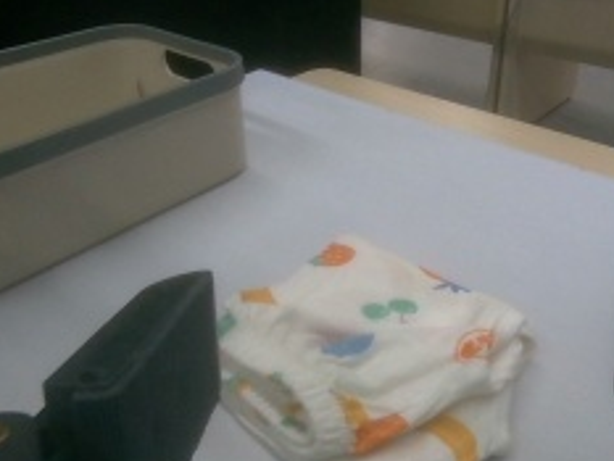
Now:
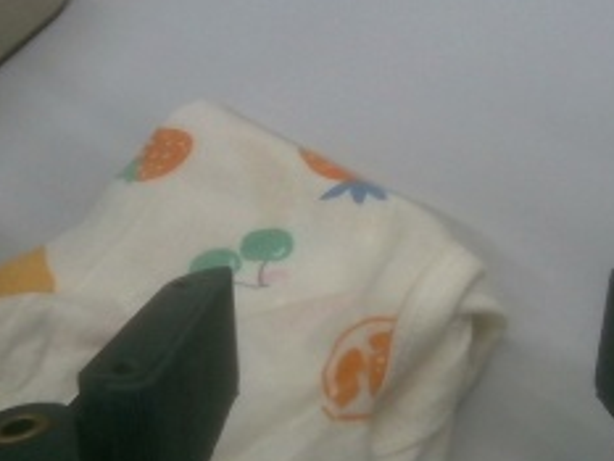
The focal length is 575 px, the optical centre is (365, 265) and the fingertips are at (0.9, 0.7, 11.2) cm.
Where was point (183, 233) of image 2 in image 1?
[353, 293]
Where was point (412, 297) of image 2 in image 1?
[496, 325]
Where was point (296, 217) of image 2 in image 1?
[419, 295]
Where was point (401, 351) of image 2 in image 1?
[496, 341]
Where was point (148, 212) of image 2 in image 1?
[330, 281]
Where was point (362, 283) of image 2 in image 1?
[463, 323]
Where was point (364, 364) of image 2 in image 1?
[475, 347]
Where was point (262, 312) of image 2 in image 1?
[407, 331]
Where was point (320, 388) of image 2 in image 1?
[454, 355]
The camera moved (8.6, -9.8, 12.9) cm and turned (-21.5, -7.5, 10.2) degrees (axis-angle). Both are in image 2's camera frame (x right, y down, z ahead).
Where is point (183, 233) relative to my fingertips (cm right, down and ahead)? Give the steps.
Match in image 1: (353, 293)
Lens distortion: small
With the camera's turn undone = (353, 293) rotated by (21.5, 7.5, -10.2) degrees = (416, 65)
Shift in x = 416 - 183 = 233 px
Pixels from centre = 416 - 365 = 51 px
Depth = (focal length × move right - pixels from centre × move ahead) / shift = (575 × 8.6 - 51 × 12.9) / 233 = (4945 - 657.9) / 233 = 4287.1 / 233 = 18.4 cm
Right of the camera = (x - centre x) × depth / focal length = (183 - 365) × 18.4 / 575 = -5.8 cm
Down from the camera = (y - centre y) × depth / focal length = (233 - 265) × 18.4 / 575 = -1.0 cm
From the fingertips = (right, down, depth) - fingertips = (-5.8, -1.0, 18.4) - (0.9, 0.7, 11.2) = (-6.7, -1.7, 7.2) cm
Is that point where the fingertips would close? no
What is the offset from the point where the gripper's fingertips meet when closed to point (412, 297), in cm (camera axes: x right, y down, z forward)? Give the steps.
Match in image 1: (496, 325)
Lens distortion: small
With the camera's turn undone = (496, 325) rotated by (21.5, 7.5, -10.2) degrees = (575, 70)
Shift in y = 70 - 297 = -227 px
Pixels from centre = 70 - 265 = -195 px
Depth = (focal length × move down - pixels from centre × move ahead) / shift = (575 × (-9.8) - (-195) × 12.9) / (-227) = (-5635 - (-2515.5)) / (-227) = -3119.5 / (-227) = 13.7 cm
Right of the camera = (x - centre x) × depth / focal length = (412 - 365) × 13.7 / 575 = 1.1 cm
Down from the camera = (y - centre y) × depth / focal length = (297 - 265) × 13.7 / 575 = 0.8 cm
From the fingertips = (right, down, depth) - fingertips = (1.1, 0.8, 13.7) - (0.9, 0.7, 11.2) = (0.2, 0.1, 2.5) cm
Is that point where the fingertips would close? no
